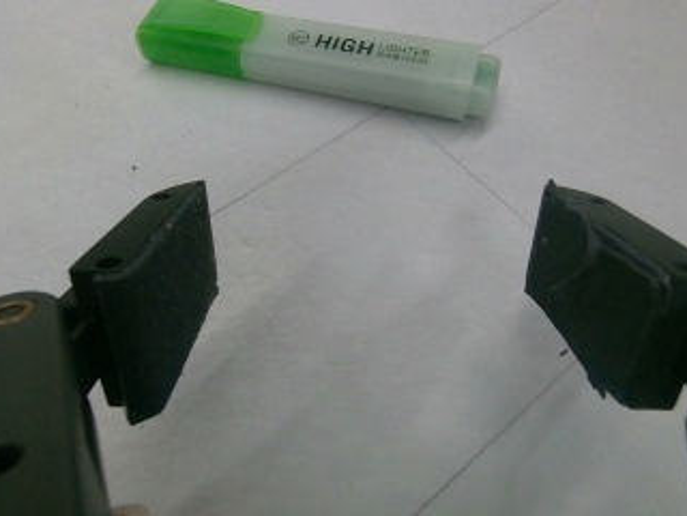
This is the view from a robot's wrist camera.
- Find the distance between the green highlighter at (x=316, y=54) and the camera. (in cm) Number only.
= 14.7
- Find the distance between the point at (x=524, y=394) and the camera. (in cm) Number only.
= 11.1
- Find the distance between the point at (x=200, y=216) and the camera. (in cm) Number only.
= 9.9
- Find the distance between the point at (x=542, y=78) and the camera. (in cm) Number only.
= 15.8
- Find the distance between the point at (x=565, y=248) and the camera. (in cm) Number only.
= 9.3
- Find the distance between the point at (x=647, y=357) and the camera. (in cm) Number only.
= 7.5
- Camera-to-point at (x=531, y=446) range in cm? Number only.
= 10.6
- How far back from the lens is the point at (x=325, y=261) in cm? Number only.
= 12.9
